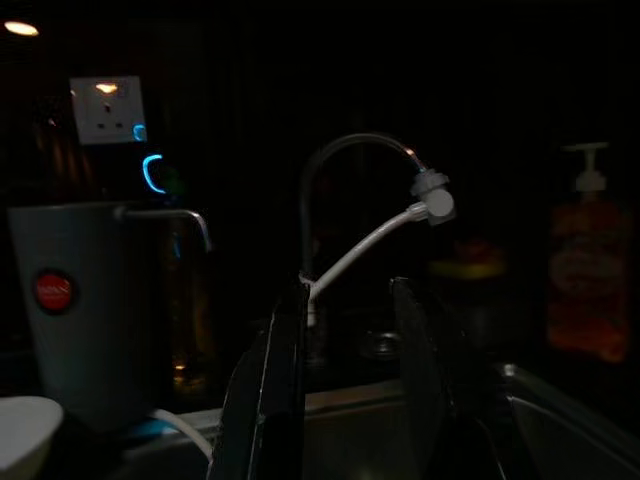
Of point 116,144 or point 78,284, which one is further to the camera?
point 116,144

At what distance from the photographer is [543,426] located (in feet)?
1.534

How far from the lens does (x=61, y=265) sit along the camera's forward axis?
399 millimetres

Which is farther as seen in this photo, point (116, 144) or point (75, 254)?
point (116, 144)

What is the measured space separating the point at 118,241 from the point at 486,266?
46.8cm

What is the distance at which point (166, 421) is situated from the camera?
0.478 metres

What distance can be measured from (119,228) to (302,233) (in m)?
0.219

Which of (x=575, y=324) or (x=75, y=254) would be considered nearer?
(x=75, y=254)

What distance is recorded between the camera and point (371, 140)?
1.589 ft

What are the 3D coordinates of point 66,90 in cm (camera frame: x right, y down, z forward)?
(-32.9, -18.4, 51.6)

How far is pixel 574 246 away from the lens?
0.523 m

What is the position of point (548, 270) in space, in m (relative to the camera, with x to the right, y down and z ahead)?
(0.309, 0.050, 0.551)

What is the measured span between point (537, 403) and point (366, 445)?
0.219 m

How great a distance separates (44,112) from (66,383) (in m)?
0.338

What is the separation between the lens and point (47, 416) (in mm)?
388

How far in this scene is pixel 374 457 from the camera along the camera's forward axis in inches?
18.48

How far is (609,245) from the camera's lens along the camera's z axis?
50.2 centimetres
